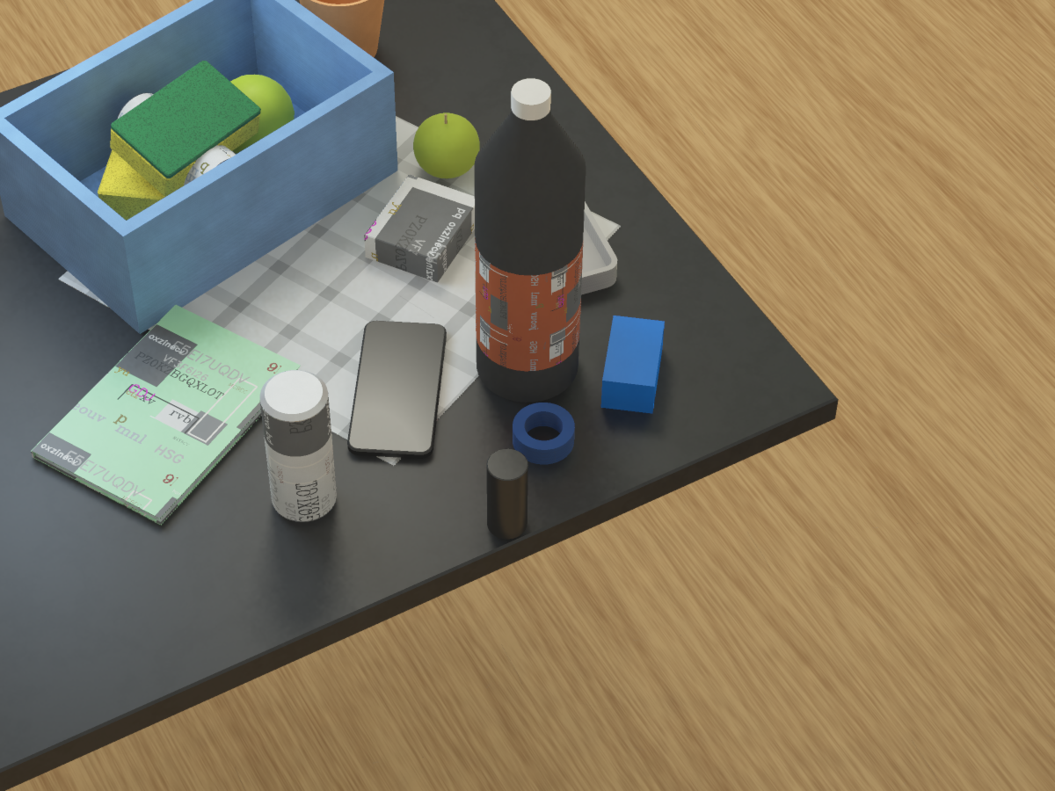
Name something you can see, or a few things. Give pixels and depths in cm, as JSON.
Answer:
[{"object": "box", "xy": [421, 228], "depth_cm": 207.9}, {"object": "sponge", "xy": [184, 126], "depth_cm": 206.1}]

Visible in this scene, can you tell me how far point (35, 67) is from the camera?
135.32 inches

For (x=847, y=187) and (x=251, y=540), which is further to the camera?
(x=847, y=187)

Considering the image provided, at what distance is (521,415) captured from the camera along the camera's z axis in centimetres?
195.2

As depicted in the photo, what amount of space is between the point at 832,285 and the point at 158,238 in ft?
4.557

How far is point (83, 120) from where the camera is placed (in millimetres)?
2110

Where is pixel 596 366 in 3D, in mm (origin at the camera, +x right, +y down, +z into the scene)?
(59, -25, 2013)

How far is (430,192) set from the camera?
2.110m

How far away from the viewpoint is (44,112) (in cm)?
206.8

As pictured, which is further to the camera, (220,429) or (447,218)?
(447,218)

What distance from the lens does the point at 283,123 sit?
2.139 metres

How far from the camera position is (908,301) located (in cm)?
314.4

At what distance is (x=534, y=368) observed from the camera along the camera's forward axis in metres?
1.953

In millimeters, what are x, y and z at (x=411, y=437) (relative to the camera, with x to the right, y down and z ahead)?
(-97, 35, 1948)

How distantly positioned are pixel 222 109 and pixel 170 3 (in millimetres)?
1520

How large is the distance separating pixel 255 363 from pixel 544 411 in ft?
0.834

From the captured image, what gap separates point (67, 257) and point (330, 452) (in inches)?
14.38

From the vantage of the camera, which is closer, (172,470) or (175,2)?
(172,470)
